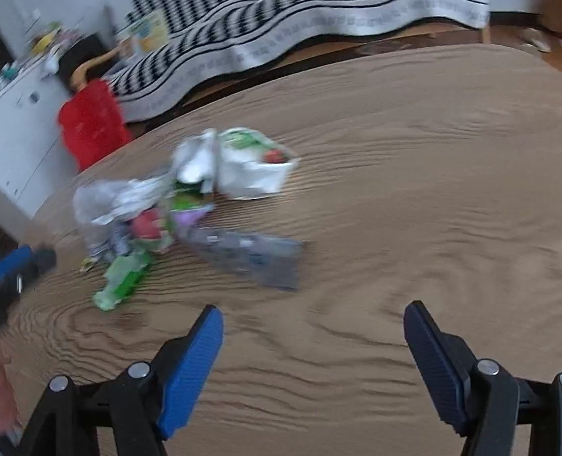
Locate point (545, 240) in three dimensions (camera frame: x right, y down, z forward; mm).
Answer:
(193, 8, 158)

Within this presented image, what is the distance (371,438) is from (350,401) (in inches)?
1.08

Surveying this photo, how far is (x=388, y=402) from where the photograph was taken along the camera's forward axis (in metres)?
0.149

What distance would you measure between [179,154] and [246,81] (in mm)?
843

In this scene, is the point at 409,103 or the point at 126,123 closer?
the point at 409,103

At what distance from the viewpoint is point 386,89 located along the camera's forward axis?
0.330 m

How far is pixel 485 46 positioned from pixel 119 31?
1.689 meters

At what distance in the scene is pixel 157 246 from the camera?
270mm

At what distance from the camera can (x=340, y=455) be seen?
140 mm

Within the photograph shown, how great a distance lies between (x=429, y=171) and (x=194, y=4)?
1.500 meters

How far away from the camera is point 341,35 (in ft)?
2.675

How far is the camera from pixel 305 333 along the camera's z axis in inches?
7.74

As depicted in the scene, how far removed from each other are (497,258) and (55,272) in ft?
1.875

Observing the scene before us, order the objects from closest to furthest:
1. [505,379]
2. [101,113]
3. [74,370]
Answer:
[505,379], [74,370], [101,113]

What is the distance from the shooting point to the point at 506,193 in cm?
19.3

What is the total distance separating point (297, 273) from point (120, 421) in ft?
0.598

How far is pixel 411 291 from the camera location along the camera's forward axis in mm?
184

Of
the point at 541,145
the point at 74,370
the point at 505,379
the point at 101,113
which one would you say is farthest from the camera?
the point at 101,113

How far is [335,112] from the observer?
0.336 metres

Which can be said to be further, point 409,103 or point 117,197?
point 409,103

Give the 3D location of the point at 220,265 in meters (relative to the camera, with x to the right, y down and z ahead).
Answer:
(-0.052, 0.032, 0.253)

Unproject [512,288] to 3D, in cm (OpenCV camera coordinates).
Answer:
(15.2, 4.0, 15.4)

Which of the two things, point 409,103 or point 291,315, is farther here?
point 409,103
